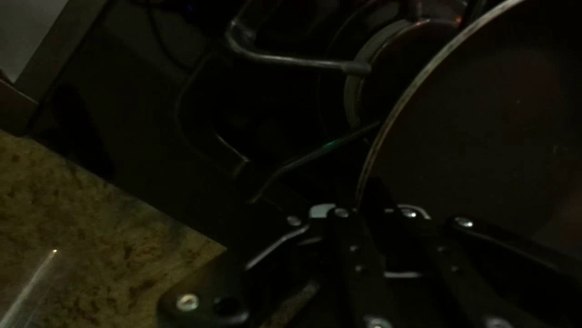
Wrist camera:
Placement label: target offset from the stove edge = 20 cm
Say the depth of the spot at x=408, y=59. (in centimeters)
That's 19.1 cm.
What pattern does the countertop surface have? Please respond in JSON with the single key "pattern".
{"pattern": "speckled"}
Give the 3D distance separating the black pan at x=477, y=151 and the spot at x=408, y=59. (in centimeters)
About 6.3 cm.
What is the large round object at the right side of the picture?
It is a dark pan.
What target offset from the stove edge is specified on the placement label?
20 cm
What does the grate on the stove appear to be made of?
Dark metal
